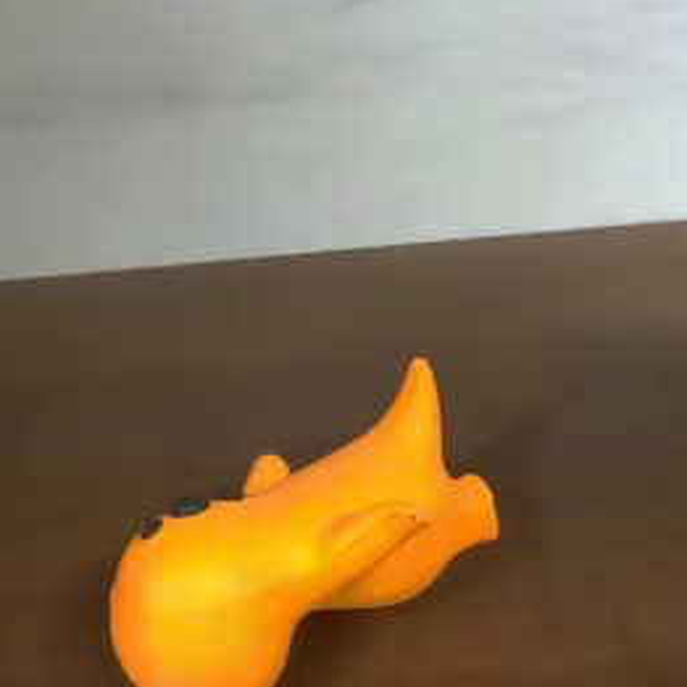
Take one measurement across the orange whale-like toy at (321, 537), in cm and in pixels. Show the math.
Physical span ≈ 12.9 cm
Endpoints: (118, 659), (443, 465)
Span in pixels = √((443 − 118)² + (659 − 465)²) = 378 px
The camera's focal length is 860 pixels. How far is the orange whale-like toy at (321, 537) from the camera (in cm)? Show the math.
Distance = focal length × physical span / span in pixels = 860 × 12.9 / 378 = 29.3 cm
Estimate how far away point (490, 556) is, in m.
0.343
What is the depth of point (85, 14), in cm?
56.6
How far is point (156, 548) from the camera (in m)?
0.272
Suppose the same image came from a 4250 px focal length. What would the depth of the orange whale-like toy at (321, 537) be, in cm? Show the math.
Distance = focal length × physical span / span in pixels = 4250 × 12.9 / 378 = 145.0 cm
